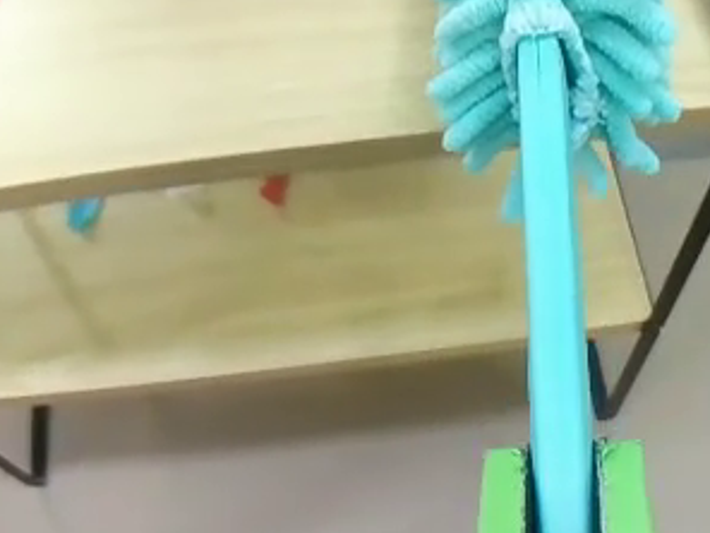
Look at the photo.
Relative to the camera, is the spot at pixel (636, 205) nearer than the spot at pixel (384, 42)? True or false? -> False
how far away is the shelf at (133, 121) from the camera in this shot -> 11.4 inches
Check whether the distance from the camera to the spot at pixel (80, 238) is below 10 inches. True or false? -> False
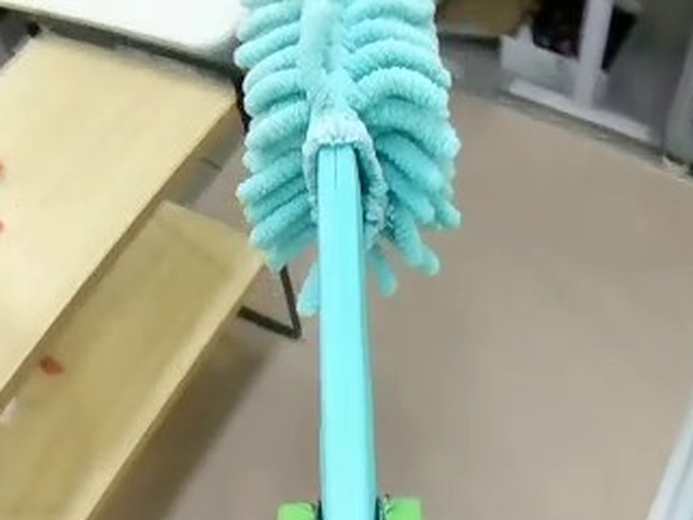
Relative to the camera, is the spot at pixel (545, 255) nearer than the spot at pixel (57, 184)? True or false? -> False
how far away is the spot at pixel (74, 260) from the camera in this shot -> 18.1 inches
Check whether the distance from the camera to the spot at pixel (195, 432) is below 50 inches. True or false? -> True
